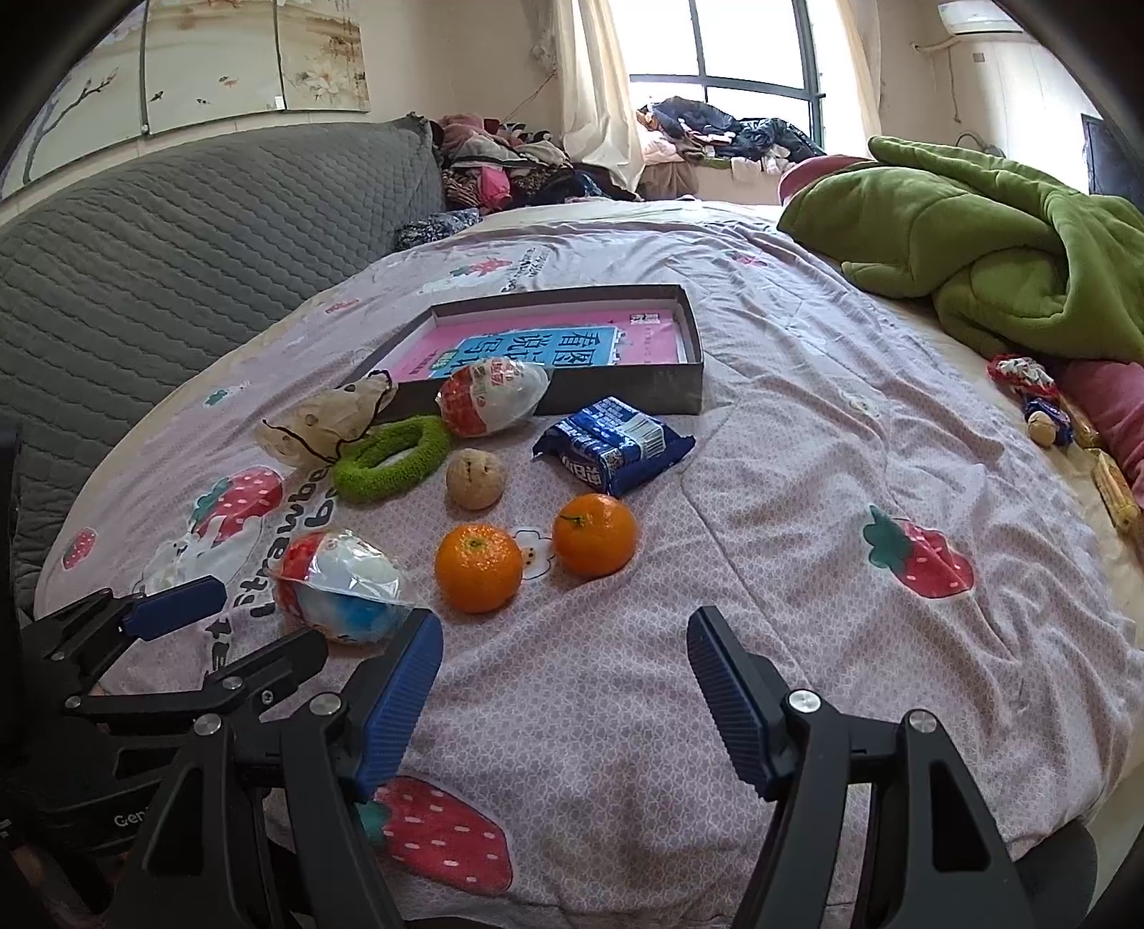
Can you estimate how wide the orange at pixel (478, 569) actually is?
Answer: I'd estimate 3.9 cm.
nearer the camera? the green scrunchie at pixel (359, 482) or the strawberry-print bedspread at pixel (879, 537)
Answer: The strawberry-print bedspread.
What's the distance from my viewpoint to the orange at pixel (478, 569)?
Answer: That's 18.3 cm.
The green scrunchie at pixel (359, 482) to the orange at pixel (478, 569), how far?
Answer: 11.3 cm or so.
